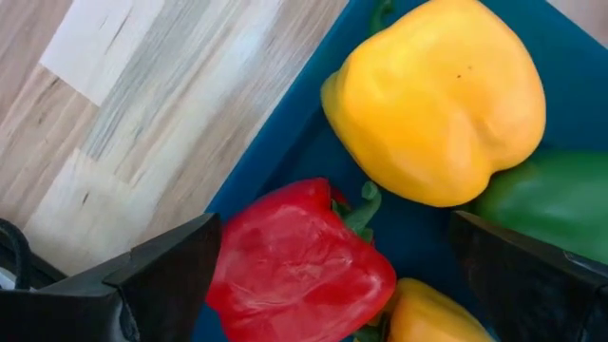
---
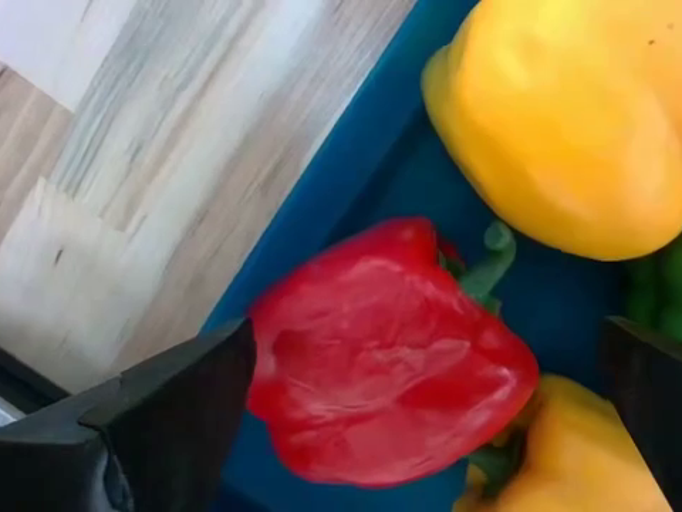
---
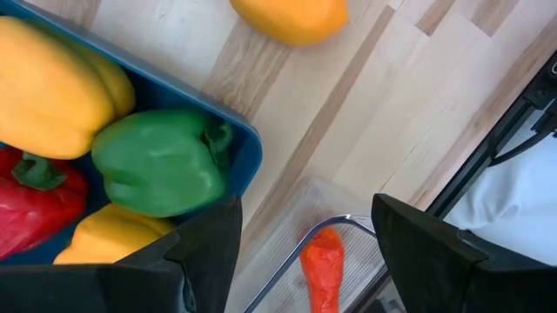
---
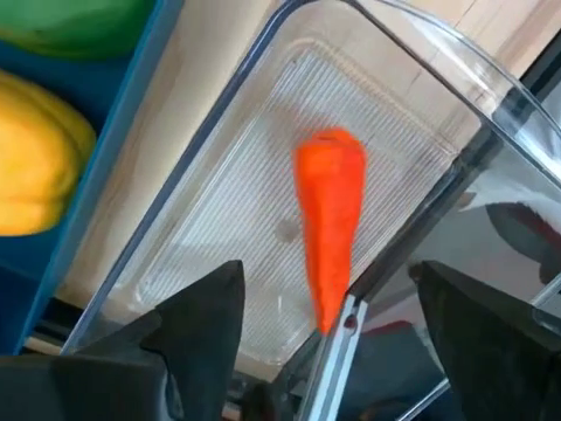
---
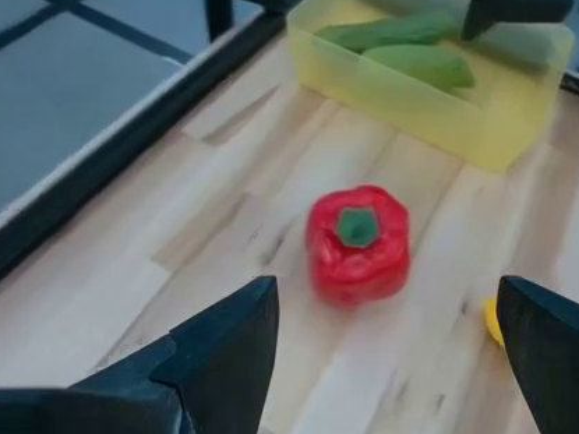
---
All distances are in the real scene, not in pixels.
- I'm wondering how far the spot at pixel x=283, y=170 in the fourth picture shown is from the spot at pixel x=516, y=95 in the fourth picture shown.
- Between the spot at pixel x=516, y=95 in the fourth picture shown and the spot at pixel x=283, y=170 in the fourth picture shown, the distance is 14.1cm.
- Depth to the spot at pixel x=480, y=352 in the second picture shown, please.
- The distance between the lens and the spot at pixel x=480, y=352 in the second picture shown is 11.5cm.
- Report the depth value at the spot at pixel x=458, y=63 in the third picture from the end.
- The z-distance from the camera to the spot at pixel x=458, y=63 in the third picture from the end is 23.0cm.
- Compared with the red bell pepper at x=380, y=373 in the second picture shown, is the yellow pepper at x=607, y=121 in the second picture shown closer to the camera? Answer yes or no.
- Yes
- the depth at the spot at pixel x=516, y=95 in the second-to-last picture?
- The distance between the lens and the spot at pixel x=516, y=95 in the second-to-last picture is 12.5cm.
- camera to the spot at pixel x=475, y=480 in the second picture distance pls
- The spot at pixel x=475, y=480 in the second picture sits 14.6cm from the camera.
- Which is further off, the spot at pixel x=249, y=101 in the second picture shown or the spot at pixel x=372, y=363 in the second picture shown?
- Of the spot at pixel x=249, y=101 in the second picture shown and the spot at pixel x=372, y=363 in the second picture shown, the more distant from the viewpoint is the spot at pixel x=249, y=101 in the second picture shown.
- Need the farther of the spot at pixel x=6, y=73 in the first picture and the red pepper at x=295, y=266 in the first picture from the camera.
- Ranking the spot at pixel x=6, y=73 in the first picture and the red pepper at x=295, y=266 in the first picture by depth, the farther comes out as the spot at pixel x=6, y=73 in the first picture.
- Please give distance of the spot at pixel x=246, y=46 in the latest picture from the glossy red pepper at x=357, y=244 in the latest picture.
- Going straight from the spot at pixel x=246, y=46 in the latest picture to the glossy red pepper at x=357, y=244 in the latest picture covers 29.4cm.
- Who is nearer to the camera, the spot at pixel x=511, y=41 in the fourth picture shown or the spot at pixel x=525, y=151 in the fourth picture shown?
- Between the spot at pixel x=511, y=41 in the fourth picture shown and the spot at pixel x=525, y=151 in the fourth picture shown, the one that comes first in depth is the spot at pixel x=525, y=151 in the fourth picture shown.
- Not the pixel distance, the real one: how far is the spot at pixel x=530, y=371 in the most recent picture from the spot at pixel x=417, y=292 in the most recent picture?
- A straight line from the spot at pixel x=530, y=371 in the most recent picture to the spot at pixel x=417, y=292 in the most recent picture would be 27.0cm long.
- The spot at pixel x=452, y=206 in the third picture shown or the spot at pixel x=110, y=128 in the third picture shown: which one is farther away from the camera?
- Seen from the camera, of the spot at pixel x=452, y=206 in the third picture shown and the spot at pixel x=110, y=128 in the third picture shown the further one is the spot at pixel x=452, y=206 in the third picture shown.
